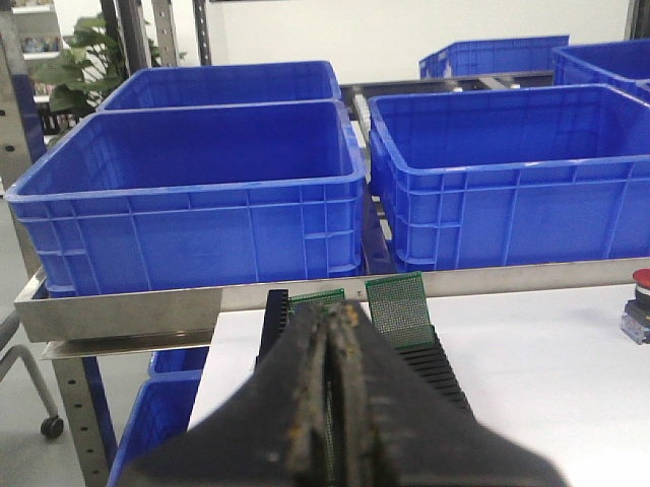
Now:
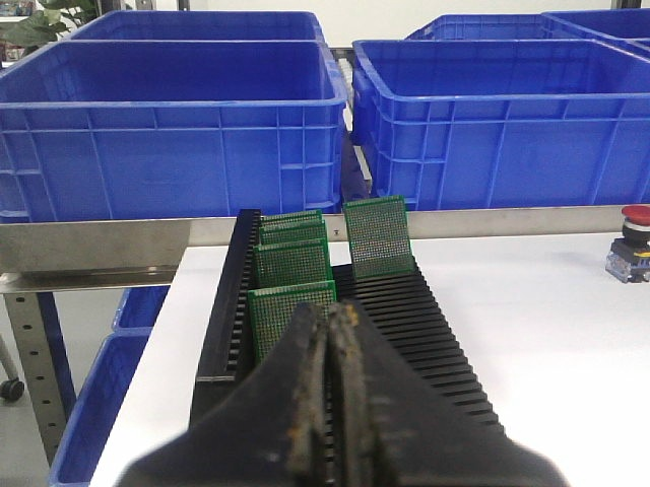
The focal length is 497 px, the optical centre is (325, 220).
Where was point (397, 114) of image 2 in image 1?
[412, 184]
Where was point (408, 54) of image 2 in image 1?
[422, 107]
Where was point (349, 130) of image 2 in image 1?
[368, 181]
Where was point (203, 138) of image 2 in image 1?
[232, 215]
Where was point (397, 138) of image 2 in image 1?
[413, 206]
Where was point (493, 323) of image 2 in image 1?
[511, 393]
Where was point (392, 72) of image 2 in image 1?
[407, 125]
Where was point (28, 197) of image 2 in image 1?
[75, 274]
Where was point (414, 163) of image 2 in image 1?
[431, 228]
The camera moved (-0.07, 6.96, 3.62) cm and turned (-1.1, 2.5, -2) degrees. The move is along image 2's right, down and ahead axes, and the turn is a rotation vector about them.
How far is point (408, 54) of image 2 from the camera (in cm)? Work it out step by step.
In image 1: (422, 107)
Lens distortion: small
Without the rotation = (422, 107) rotated by (1.1, -2.5, 2) degrees = (404, 101)
Parallax in y = 101 - 54 = 47 px
Pixels from centre = 101 - 220 = -119 px
Depth = (focal length * move down - pixels from centre * move ahead) / parallax = (497 * 6.96 - (-119) * 3.62) / 47 = (3459.12 - (-430.78)) / 47 = 3889.9 / 47 = 82.8 cm
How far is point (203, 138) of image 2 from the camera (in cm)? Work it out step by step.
In image 1: (232, 215)
Lens distortion: small
Without the rotation = (232, 215) rotated by (1.1, -2.5, 2) degrees = (210, 202)
Parallax in y = 202 - 138 = 64 px
Pixels from centre = 202 - 220 = -18 px
Depth = (focal length * move down - pixels from centre * move ahead) / parallax = (497 * 6.96 - (-18) * 3.62) / 64 = (3459.12 - (-65.16)) / 64 = 3524.28 / 64 = 55.1 cm
